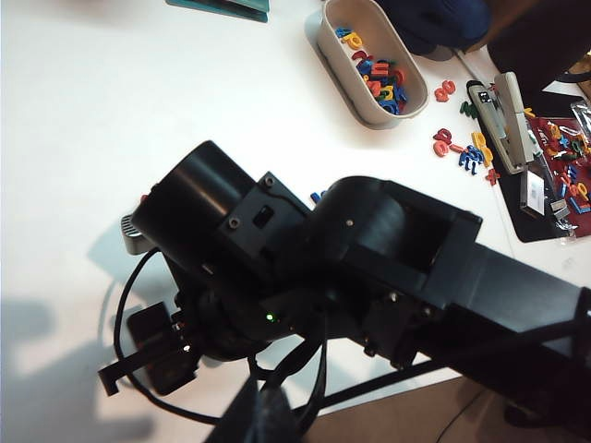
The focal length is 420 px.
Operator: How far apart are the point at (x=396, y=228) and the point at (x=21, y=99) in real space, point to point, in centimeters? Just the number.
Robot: 38.7
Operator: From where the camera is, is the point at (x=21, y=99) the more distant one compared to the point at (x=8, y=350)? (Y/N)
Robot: Y
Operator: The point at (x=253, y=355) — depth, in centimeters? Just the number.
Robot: 30.0
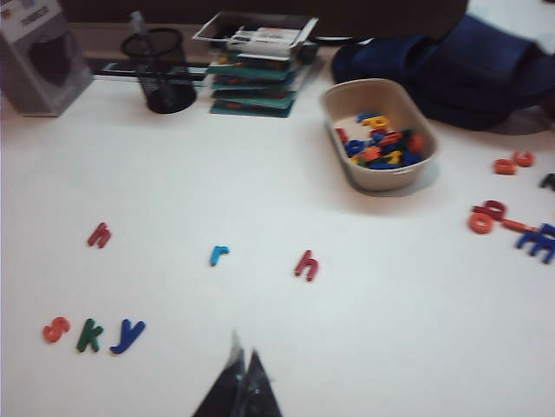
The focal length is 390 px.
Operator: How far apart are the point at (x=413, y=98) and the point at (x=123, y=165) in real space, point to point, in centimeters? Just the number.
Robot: 41.7
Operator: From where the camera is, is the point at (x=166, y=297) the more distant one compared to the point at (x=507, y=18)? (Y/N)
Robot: N
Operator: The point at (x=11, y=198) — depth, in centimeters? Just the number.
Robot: 53.3
